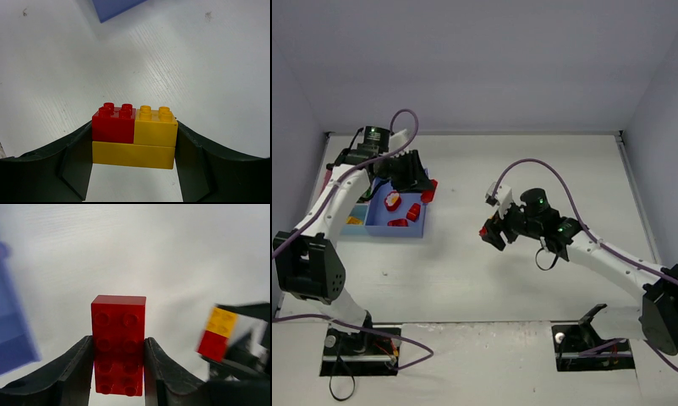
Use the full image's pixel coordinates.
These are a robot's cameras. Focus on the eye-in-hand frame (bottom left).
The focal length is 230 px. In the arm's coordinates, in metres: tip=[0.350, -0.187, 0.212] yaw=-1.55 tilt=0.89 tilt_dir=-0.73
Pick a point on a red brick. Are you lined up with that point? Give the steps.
Red brick: at (118, 330)
Where the gripper would land, going straight down: (116, 342)
Offset right in the picture: about -0.006 m
Offset up in the picture: about 0.012 m
Picture right, in the arm's axes = (cos(yaw), sin(yaw)) = (cos(-1.55), sin(-1.55)) = (0.021, -1.000)
Picture up, in the arm's axes = (-sin(yaw), cos(yaw)) = (1.000, 0.021)
Move = offset right * picture right + offset up * picture up = -0.006 * (0.021, -1.000) + 0.012 * (1.000, 0.021) = (0.012, 0.006) m
New position = tip + move = (0.350, -0.187) + (0.012, 0.006) = (0.362, -0.181) m
Length of the move = sqrt(0.012^2 + 0.006^2) = 0.013 m
Lined up (within 0.02 m)? 0.013 < 0.02, so yes
